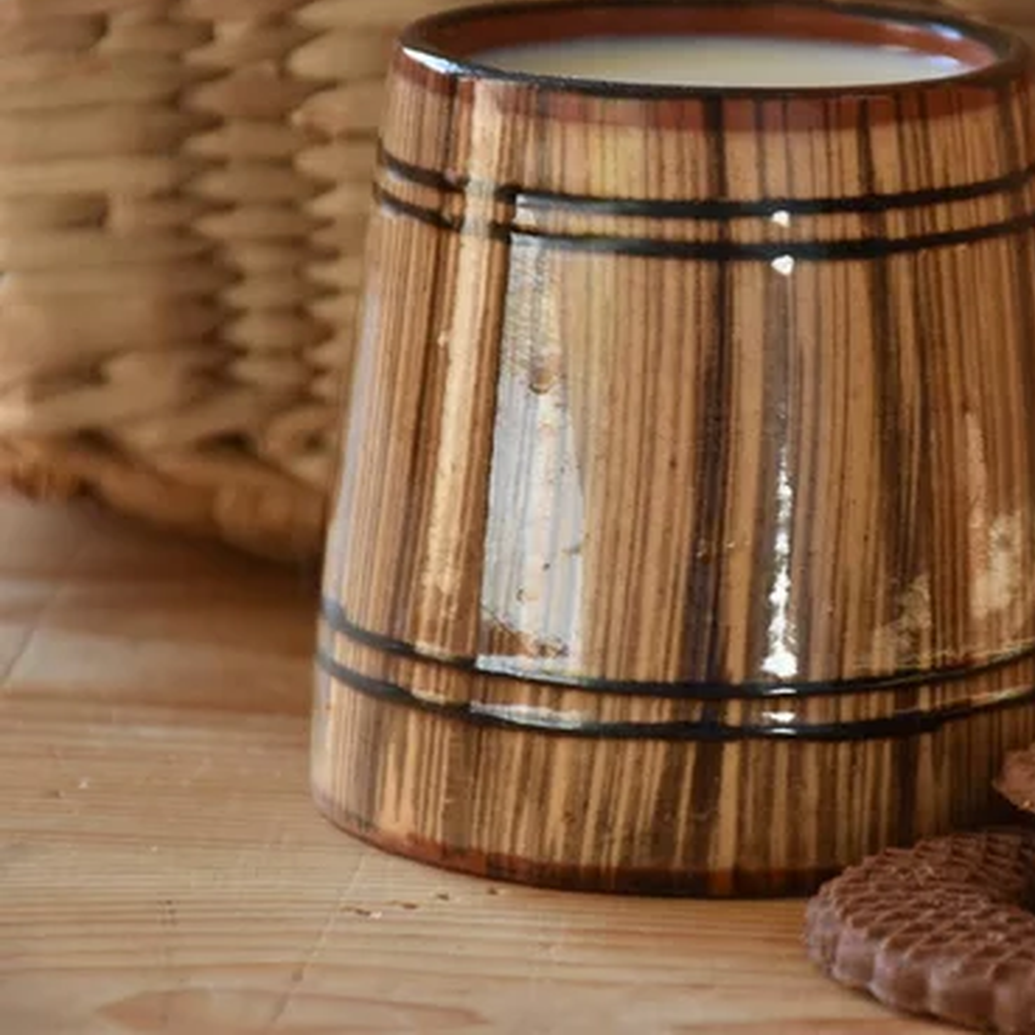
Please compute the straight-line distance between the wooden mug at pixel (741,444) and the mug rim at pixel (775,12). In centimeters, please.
Just about 7.3 centimeters.

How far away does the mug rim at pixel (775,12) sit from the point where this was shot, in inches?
22.5 inches from the camera.

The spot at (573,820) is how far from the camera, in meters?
0.538 meters or so.

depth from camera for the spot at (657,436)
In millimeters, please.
525 millimeters, roughly.

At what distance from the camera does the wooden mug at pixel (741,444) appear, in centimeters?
Close to 52.6 centimeters.

